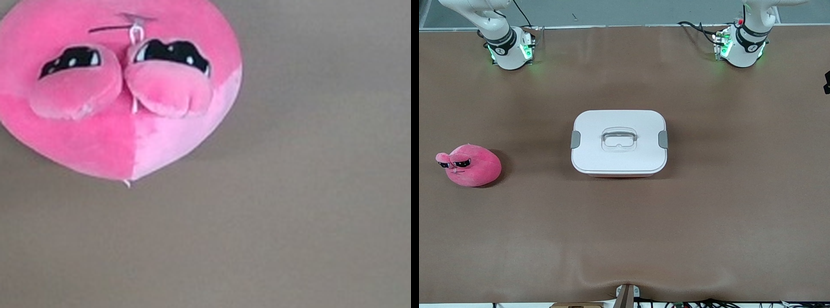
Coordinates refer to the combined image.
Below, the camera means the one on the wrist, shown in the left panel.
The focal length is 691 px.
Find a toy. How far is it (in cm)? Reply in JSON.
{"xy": [112, 91], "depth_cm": 40.6}
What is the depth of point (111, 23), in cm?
45.8
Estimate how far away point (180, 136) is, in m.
0.464
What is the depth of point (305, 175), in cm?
60.5
